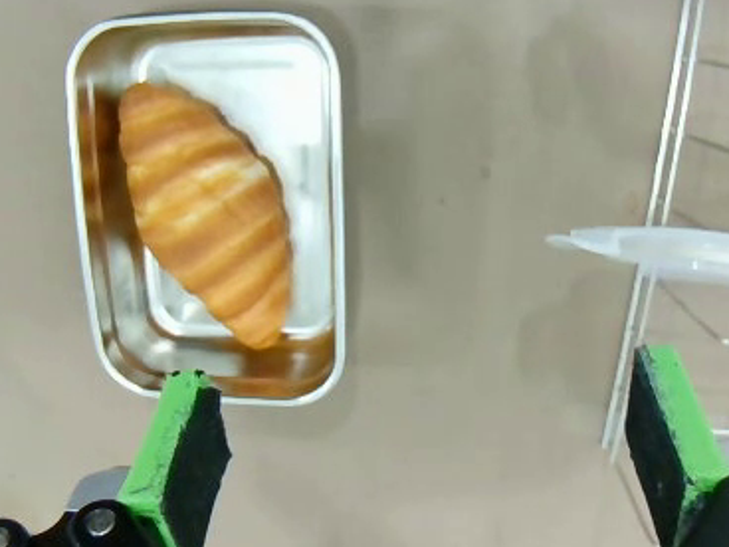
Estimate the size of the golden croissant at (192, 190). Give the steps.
True size ≈ 12.2 cm
Opposite edges: (119, 117), (290, 288)
Size in the image = √((290 - 119)² + (288 - 117)²) = 242 px
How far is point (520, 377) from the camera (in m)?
0.392
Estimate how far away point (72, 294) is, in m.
0.389
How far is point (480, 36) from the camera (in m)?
0.346
